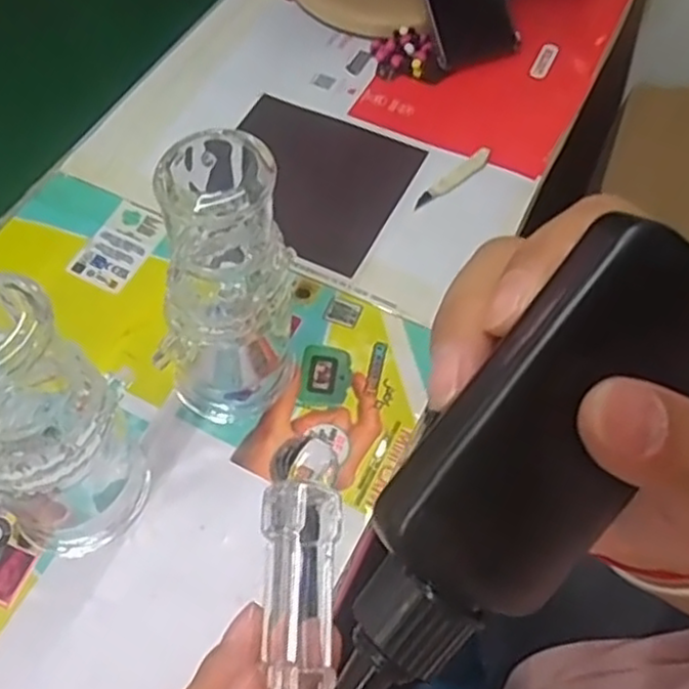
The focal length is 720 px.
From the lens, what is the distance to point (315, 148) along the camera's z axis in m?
0.594

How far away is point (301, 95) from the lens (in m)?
0.591

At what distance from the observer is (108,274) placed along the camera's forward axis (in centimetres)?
48.7

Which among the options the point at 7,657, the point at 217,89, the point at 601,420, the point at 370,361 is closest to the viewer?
the point at 601,420

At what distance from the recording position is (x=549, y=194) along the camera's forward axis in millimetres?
812

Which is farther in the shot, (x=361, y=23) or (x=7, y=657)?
(x=361, y=23)

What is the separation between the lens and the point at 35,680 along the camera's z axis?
353 millimetres

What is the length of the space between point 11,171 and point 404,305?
602mm

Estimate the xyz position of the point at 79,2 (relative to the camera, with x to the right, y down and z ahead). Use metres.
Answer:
(-0.320, -0.412, 0.830)

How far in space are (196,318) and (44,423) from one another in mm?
94

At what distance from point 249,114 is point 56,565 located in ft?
1.256

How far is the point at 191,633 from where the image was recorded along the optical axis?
0.370m

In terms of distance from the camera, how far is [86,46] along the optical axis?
0.844 metres

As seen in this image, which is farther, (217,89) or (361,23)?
(361,23)

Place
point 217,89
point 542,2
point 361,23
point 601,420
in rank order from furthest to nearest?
point 542,2 → point 361,23 → point 217,89 → point 601,420

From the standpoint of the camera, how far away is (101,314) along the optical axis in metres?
0.470

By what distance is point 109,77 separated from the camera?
868mm

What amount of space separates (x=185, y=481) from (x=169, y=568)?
0.165ft

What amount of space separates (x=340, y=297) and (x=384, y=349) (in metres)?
0.048

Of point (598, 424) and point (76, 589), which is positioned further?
point (76, 589)

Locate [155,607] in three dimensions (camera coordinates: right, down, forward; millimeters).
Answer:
(-101, 139, 376)

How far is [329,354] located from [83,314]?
16.7 cm

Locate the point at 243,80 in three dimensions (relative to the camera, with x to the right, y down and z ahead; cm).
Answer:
(-8.4, -21.6, 58.0)
